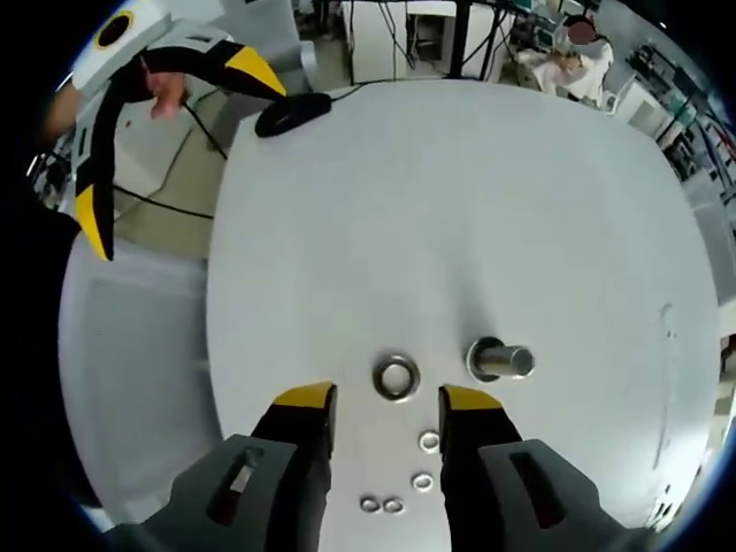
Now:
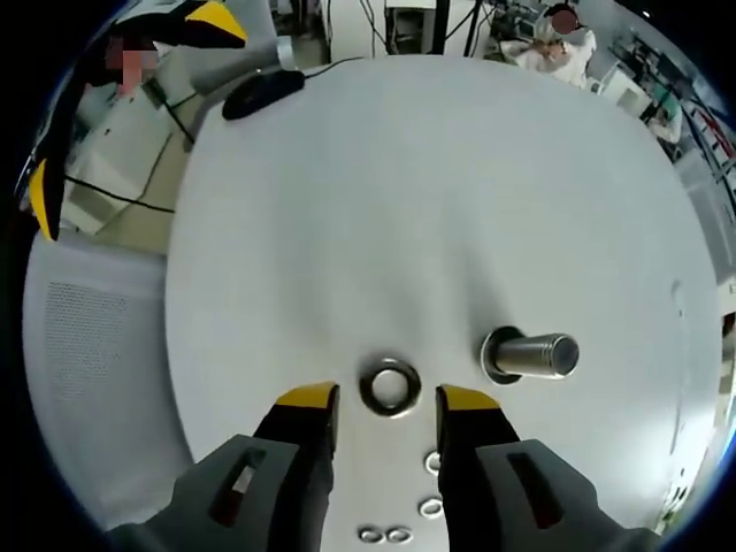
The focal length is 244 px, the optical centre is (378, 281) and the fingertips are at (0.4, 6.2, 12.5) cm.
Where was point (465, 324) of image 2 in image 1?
[457, 333]
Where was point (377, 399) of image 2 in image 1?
[386, 387]
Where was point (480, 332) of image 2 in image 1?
[468, 340]
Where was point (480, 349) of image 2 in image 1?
[466, 353]
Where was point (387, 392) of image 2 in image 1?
[394, 382]
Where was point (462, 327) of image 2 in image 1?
[455, 335]
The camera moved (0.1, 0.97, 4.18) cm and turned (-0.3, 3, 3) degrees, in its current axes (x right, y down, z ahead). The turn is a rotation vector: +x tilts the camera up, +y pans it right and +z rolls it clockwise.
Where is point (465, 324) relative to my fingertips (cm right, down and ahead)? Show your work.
In image 1: (457, 333)
Lens distortion: small
Corrected for the turn = (457, 333) rotated by (0.3, -3, -3) degrees = (446, 327)
Shift in x = 446 - 465 = -19 px
Pixels from centre = 446 - 378 = 68 px
Depth = (focal length * move right - pixels from centre * move ahead) / shift = (244 * 0.1 - 68 * 4.18) / (-19) = (24.4 - 284.24) / (-19) = -259.84 / (-19) = 13.7 cm
Right of the camera ~ 5.2 cm
Down from the camera ~ 2.6 cm
Offset = (right, down, depth) - fingertips = (5.2, 2.6, 13.7) - (0.4, 6.2, 12.5) = (4.8, -3.6, 1.2) cm
Would closing now pinch that exact spot? no
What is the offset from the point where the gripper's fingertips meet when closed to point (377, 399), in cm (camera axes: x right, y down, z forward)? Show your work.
In image 1: (386, 387)
Lens distortion: small
Corrected for the turn = (386, 387) rotated by (0.3, -3, -3) degrees = (379, 385)
Shift in y = 385 - 399 = -14 px
Pixels from centre = 385 - 281 = 104 px
Depth = (focal length * move down - pixels from centre * move ahead) / shift = (244 * 0.97 - 104 * 4.18) / (-14) = (236.68 - 434.72) / (-14) = -198.04 / (-14) = 14.1 cm
Right of the camera ~ 0.0 cm
Down from the camera ~ 7.4 cm
Offset = (right, down, depth) - fingertips = (0.0, 7.4, 14.1) - (0.4, 6.2, 12.5) = (-0.4, 1.2, 1.6) cm
Would closing now pinch that exact spot? no
